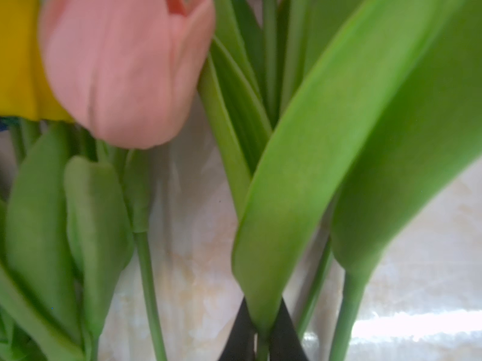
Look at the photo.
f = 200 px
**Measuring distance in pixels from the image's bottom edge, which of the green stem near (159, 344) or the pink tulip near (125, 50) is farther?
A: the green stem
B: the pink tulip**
B: the pink tulip

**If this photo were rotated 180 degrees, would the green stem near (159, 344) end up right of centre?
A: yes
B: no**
A: yes

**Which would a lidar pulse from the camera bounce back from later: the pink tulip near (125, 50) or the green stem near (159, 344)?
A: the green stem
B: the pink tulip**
A: the green stem

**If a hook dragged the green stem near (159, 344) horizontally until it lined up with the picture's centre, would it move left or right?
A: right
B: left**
A: right

